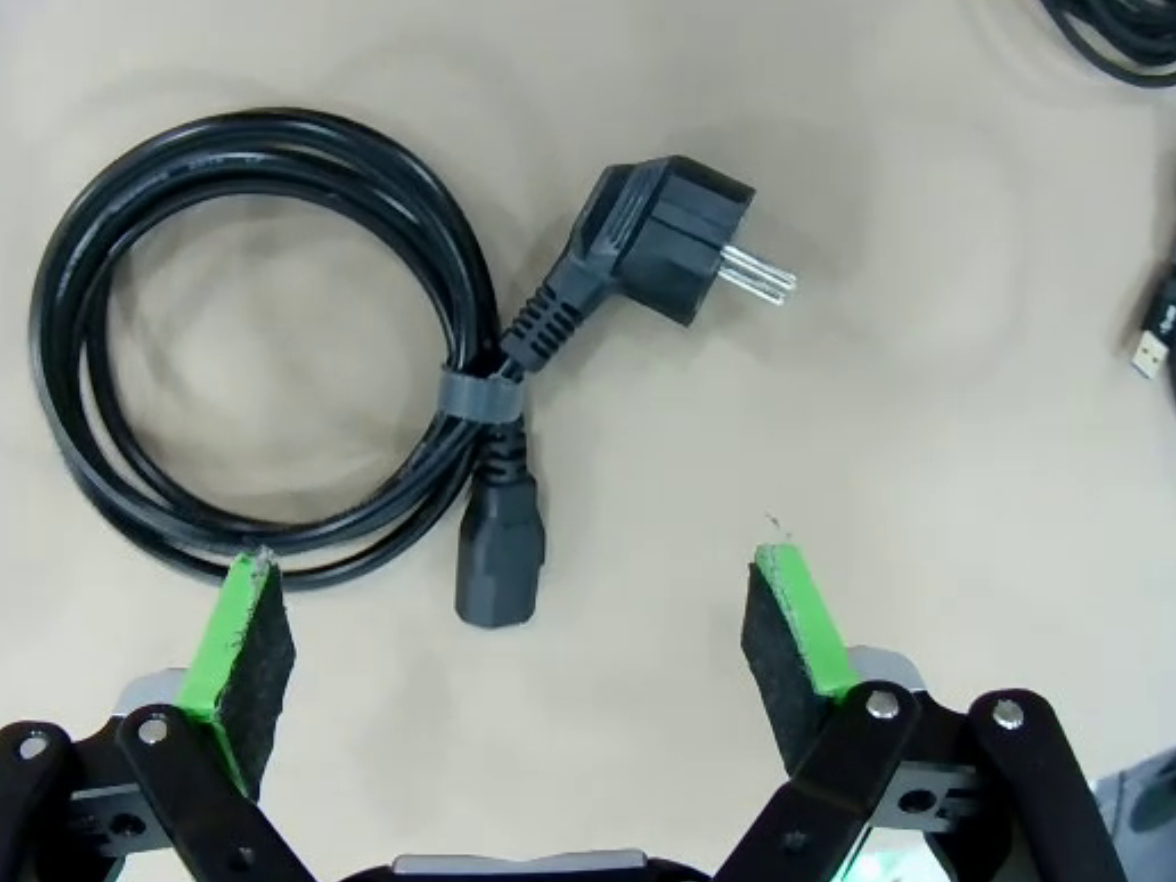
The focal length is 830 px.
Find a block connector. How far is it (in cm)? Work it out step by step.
Location: (493, 568)
Edge pixels: (464, 520), (544, 525)
Size in the image = √((544 − 464)² + (525 − 520)²) = 80 px
True size ≈ 2.1 cm
Depth = focal length × true size / size in the image = 830 × 2.1 / 80 = 21.8 cm
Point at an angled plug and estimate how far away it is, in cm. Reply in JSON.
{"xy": [682, 240], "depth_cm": 18.2}
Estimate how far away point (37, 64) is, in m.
0.191
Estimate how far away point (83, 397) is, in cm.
21.4
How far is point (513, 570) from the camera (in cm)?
21.5
